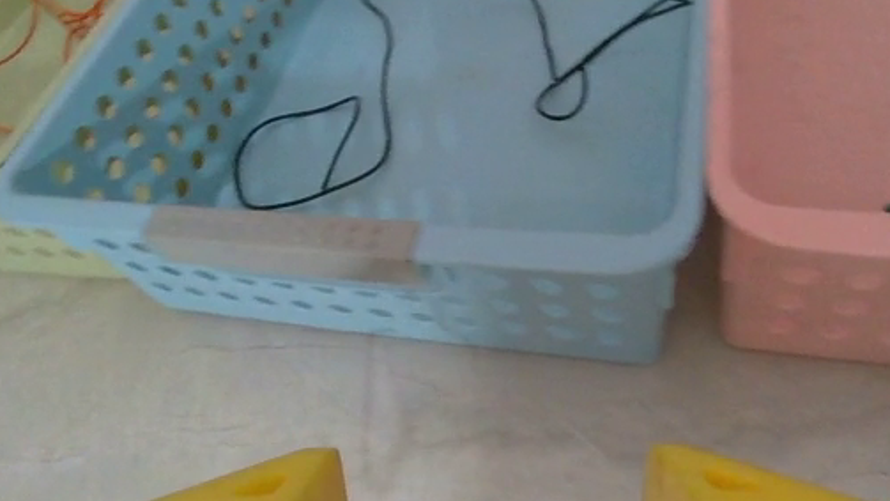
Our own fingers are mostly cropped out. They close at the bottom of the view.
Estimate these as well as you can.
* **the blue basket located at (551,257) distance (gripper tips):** 71 mm.
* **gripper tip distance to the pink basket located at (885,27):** 273 mm.
